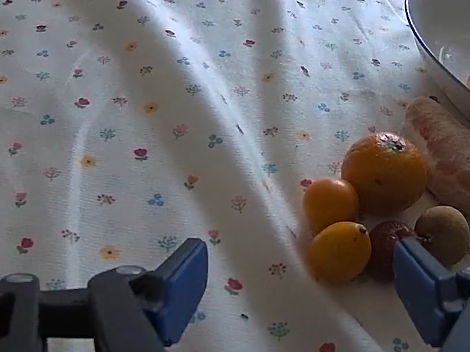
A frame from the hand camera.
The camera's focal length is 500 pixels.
The orange seen at (384,165) would fall on which page of a book spread, right or left, if the image is printed as-is? Right
If an object at the centre and the white plate seen at (466,23) were listed from right to left, would the white plate seen at (466,23) be listed before or after the centre object? Before
